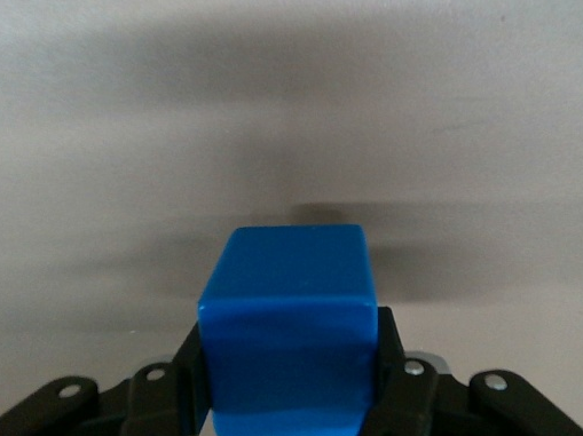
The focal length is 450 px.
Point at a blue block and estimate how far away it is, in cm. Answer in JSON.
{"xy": [289, 302], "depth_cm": 12.2}
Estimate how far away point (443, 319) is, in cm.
20.3
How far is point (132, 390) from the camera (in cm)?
10.7
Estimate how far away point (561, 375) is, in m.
0.21
